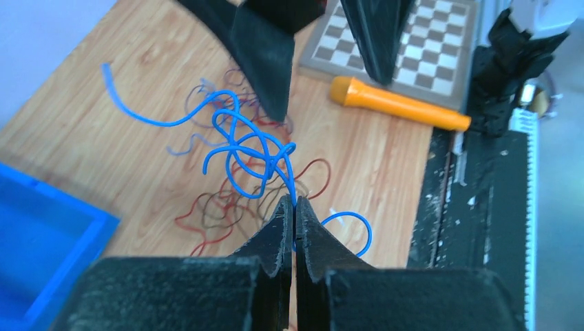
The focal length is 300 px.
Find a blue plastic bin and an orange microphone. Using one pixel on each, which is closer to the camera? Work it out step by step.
Blue plastic bin: at (55, 230), depth: about 43.4 cm
Orange microphone: at (351, 93), depth: about 48.8 cm
Depths: 43.4 < 48.8
Closer: blue plastic bin
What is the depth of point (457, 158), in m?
0.481
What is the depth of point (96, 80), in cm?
55.6
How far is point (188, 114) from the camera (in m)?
0.522
